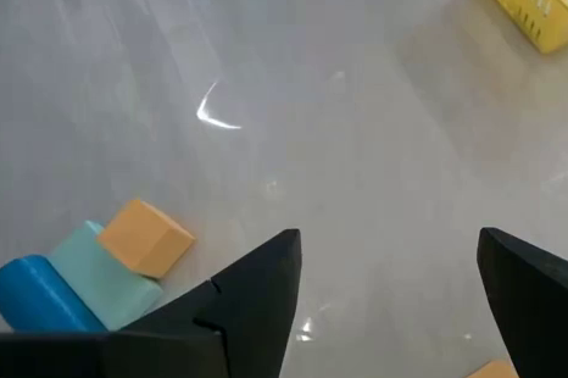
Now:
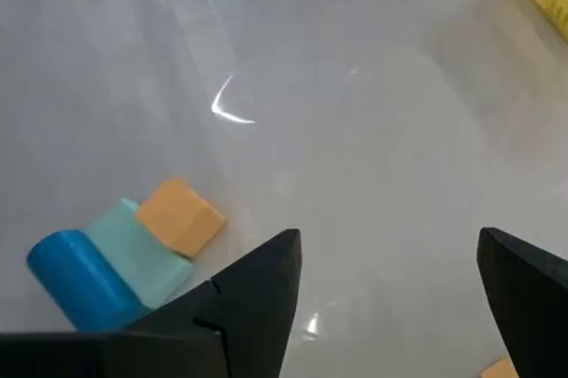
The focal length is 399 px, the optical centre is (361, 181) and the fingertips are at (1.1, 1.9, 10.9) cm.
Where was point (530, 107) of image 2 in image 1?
[499, 113]
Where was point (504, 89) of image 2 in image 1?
[472, 95]
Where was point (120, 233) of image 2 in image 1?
[83, 257]
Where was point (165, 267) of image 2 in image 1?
[130, 291]
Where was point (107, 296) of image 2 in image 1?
[70, 322]
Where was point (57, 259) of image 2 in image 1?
[17, 285]
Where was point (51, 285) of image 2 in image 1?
[10, 314]
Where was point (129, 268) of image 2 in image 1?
[92, 294]
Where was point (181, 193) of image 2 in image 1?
[146, 213]
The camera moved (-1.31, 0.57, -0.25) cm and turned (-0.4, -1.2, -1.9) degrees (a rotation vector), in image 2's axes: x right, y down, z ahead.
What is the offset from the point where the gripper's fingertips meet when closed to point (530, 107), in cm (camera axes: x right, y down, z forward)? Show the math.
Match in image 1: (499, 113)
Lens distortion: small
With the camera's turn undone = (499, 113) rotated by (0.4, 1.2, 1.9) degrees = (511, 114)
Shift in x = 511 - 530 = -19 px
Pixels from centre = 511 - 361 = 150 px
Depth = (focal length × move right - pixels from centre × move ahead) / shift = (399 × (-1.31) - 150 × (-0.25)) / (-19) = (-522.69 - (-37.5)) / (-19) = -485.19 / (-19) = 25.5 cm
Right of the camera ≈ 11.0 cm
Down from the camera ≈ -4.7 cm
Offset = (right, down, depth) - fingertips = (11.0, -4.7, 25.5) - (1.1, 1.9, 10.9) = (9.9, -6.6, 14.6) cm
Between the fingers? no
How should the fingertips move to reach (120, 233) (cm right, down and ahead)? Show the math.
Match in image 1: (83, 257)
Lens distortion: small
With the camera's turn undone = (83, 257) rotated by (0.4, 1.2, 1.9) degrees = (93, 244)
Shift in x = 93 - 120 = -27 px
Pixels from centre = 93 - 361 = -268 px
Depth = (focal length × move right - pixels from centre × move ahead) / shift = (399 × (-1.31) - (-268) × (-0.25)) / (-27) = (-522.69 - 67) / (-27) = -589.69 / (-27) = 21.8 cm
Right of the camera ≈ -13.3 cm
Down from the camera ≈ 2.9 cm
Offset = (right, down, depth) - fingertips = (-13.3, 2.9, 21.8) - (1.1, 1.9, 10.9) = (-14.4, 1.0, 10.9) cm
Between the fingers? no
